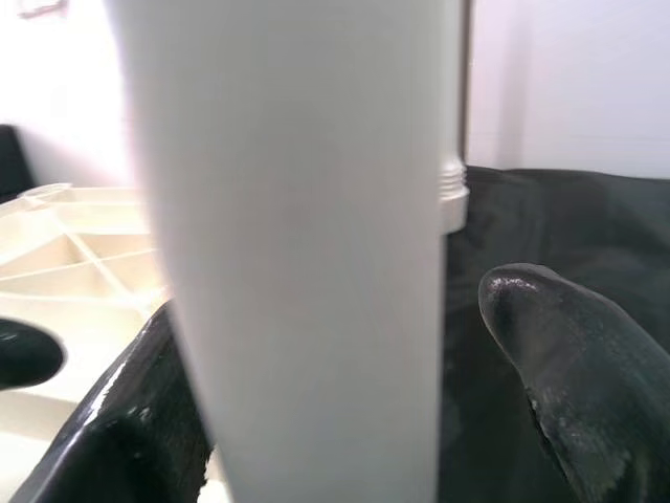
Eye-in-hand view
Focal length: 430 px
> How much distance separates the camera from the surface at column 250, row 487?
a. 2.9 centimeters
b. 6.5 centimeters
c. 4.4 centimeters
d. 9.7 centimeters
b
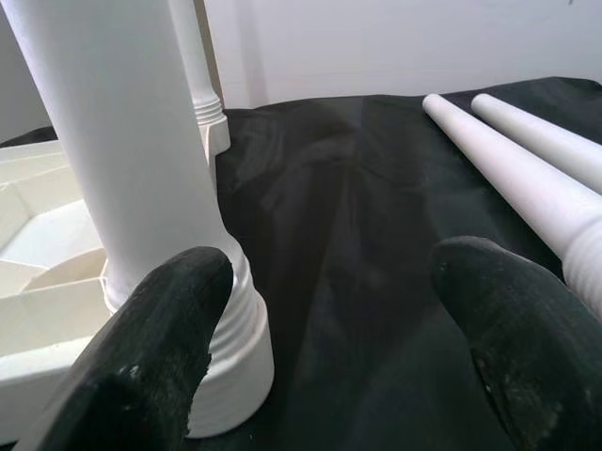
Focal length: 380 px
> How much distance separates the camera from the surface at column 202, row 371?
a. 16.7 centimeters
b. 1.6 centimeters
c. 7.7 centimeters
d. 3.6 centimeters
c
